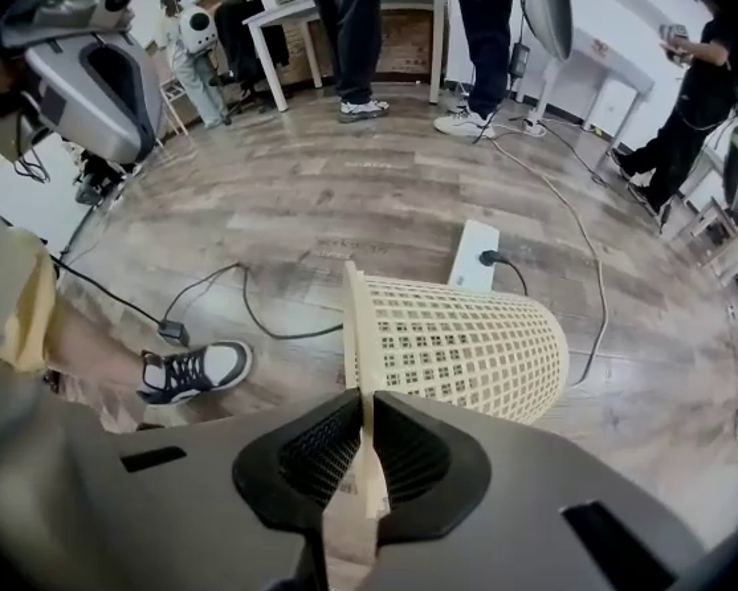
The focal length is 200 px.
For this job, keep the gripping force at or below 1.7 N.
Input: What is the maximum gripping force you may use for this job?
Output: 1.7 N
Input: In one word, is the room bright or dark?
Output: Bright
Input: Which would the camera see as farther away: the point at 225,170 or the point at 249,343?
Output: the point at 225,170
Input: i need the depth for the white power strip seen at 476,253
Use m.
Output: 0.416 metres
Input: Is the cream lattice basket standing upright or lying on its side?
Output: Lying on its side
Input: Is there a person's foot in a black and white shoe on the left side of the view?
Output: Yes, a foot in a black and white shoe is on the left.
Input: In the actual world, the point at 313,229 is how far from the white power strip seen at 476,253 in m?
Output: 0.429 metres
